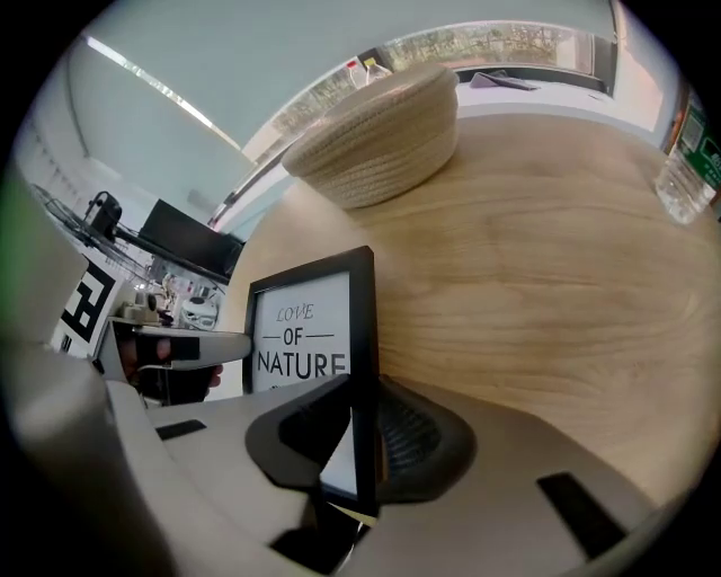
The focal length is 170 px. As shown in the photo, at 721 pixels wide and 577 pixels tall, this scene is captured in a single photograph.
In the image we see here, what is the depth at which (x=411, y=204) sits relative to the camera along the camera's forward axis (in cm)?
16.9

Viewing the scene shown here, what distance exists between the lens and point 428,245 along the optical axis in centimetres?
14.4

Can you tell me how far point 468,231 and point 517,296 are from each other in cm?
6.7

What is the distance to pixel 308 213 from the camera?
275 millimetres

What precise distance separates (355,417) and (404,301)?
94mm

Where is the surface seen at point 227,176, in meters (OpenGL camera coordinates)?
(-1.204, 1.009, -1.125)

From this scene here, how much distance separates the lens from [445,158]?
5.92 inches

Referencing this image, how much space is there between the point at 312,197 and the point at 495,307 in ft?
1.058

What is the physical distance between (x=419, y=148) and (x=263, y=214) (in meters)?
1.383

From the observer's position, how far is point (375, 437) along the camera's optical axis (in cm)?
9.3

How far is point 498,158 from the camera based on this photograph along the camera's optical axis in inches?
5.26

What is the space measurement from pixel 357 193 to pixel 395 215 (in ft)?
0.167

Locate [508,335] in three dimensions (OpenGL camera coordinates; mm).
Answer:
(99, -31, -92)

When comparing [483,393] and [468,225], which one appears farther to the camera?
[468,225]

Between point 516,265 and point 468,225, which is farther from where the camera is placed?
point 468,225

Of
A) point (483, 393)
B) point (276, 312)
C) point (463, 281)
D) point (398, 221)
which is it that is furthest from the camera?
point (398, 221)

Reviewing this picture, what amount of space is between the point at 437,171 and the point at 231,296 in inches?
18.83

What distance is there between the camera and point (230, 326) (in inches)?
12.19

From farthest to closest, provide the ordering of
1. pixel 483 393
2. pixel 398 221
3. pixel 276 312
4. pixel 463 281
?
pixel 398 221 > pixel 276 312 > pixel 463 281 > pixel 483 393

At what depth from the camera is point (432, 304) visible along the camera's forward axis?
0.411 ft

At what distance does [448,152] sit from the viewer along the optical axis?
147 millimetres

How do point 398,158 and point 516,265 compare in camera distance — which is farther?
point 398,158

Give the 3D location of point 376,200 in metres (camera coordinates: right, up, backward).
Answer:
(0.017, 0.102, -0.182)
